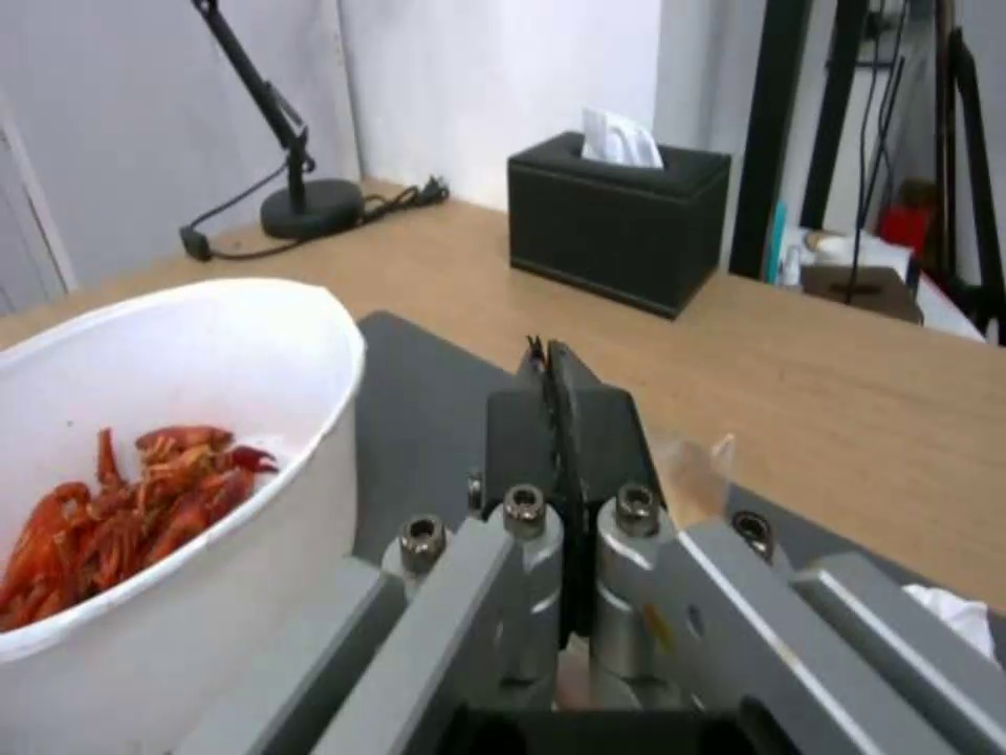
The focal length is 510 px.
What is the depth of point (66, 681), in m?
0.179
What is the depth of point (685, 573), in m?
0.077
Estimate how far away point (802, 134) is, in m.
1.015
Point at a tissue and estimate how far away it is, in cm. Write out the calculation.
Pixel: (616, 139)
Edges: (584, 132), (656, 146)
Apparent size = √((656 − 584)² + (146 − 132)²) = 73 px
True size ≈ 7.7 cm
Distance from the camera = focal length × true size / apparent size = 510 × 7.7 / 73 = 53.8 cm
